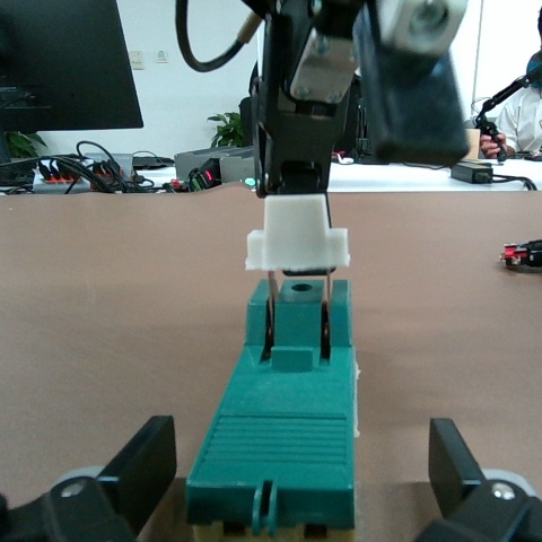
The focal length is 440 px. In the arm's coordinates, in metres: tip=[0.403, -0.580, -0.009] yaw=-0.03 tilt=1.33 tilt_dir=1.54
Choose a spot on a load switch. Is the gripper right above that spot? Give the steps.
Load switch: pixel (286, 424)
Spot straight below the gripper: (302, 441)
Offset right in the image ≈ -0.002 m
Offset up in the image ≈ -0.027 m (as if seen from straight overhead; perspective puts the point's pixel above the landing spot)
Image right, in the arm's axes = (cos(yaw), sin(yaw)) = (cos(-0.03), sin(-0.03)) = (1.000, -0.030)
Image up, in the arm's axes = (-sin(yaw), cos(yaw)) = (0.030, 1.000)
Move = offset right * image right + offset up * image up = -0.002 * (1.000, -0.030) + (-0.027) * (0.030, 1.000) = (-0.003, -0.027) m
Goal = tip + move = (0.403, -0.580) + (-0.003, -0.027) = (0.400, -0.607) m
Distance to move = sqrt((-0.003)^2 + (-0.027)^2) = 0.027 m
Lined up (within 0.02 m)? 0.027 >= 0.02, so no
